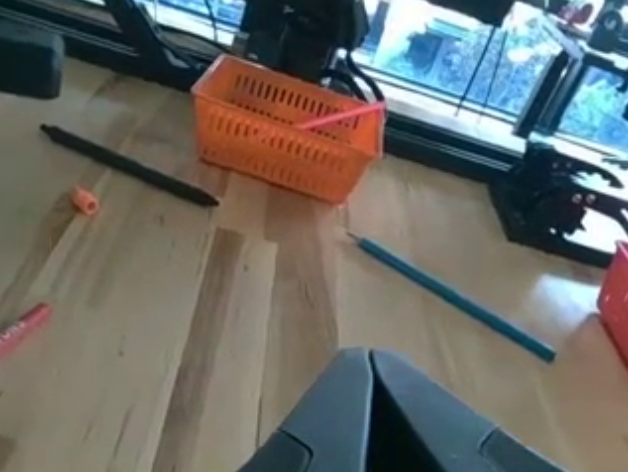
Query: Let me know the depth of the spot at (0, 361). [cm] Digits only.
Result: 29.2
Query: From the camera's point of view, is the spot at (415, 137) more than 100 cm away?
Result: nope
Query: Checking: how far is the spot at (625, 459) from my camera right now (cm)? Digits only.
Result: 37.3
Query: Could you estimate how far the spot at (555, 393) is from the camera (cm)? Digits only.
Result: 40.5
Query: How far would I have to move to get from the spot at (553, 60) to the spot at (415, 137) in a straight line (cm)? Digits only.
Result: 211.7
